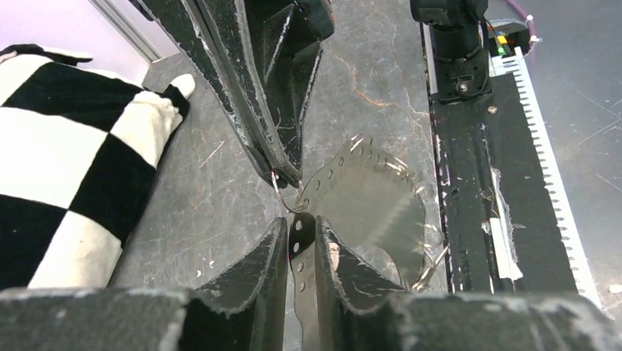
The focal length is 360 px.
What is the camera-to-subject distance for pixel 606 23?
48.1 cm

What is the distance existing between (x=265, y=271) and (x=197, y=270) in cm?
48.8

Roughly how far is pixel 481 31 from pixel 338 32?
280 mm

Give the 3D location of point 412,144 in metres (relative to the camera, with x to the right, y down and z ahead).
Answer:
(0.143, -0.044, 0.504)

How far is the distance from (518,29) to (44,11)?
0.920 m

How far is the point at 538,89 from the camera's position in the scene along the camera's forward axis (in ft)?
1.543

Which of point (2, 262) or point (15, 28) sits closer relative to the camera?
point (2, 262)

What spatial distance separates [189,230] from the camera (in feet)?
1.914

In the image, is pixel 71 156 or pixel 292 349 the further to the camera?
pixel 71 156

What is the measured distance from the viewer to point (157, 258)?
1.896 feet

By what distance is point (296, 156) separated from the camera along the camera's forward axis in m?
0.129

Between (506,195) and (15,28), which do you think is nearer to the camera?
(506,195)

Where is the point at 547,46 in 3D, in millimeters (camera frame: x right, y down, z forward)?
(331, -181, 499)

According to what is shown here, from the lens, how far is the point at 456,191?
0.443 metres

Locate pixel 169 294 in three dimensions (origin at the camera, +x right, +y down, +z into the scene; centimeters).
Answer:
(-1.4, 1.2, 3.4)

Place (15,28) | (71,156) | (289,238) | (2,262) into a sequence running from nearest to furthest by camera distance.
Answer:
(289,238)
(2,262)
(71,156)
(15,28)

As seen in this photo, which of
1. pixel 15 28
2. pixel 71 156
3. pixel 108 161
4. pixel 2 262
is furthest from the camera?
pixel 15 28

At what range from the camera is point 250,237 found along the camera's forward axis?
52.8 cm

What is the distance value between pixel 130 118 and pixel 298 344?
1.582ft

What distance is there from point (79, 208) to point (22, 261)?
0.099m

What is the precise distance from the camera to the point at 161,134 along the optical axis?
687 millimetres

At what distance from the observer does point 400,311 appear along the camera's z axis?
0.033m

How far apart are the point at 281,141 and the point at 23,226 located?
20.30 inches
